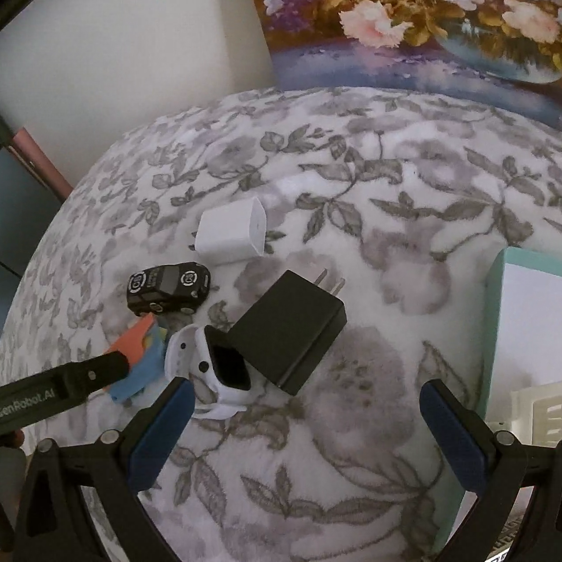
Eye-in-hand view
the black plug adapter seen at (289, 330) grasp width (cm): 5.0
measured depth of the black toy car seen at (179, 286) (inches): 6.7
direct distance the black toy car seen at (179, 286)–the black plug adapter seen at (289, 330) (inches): 3.6
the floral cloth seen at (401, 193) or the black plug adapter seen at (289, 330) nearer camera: black plug adapter
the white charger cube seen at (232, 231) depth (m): 0.167
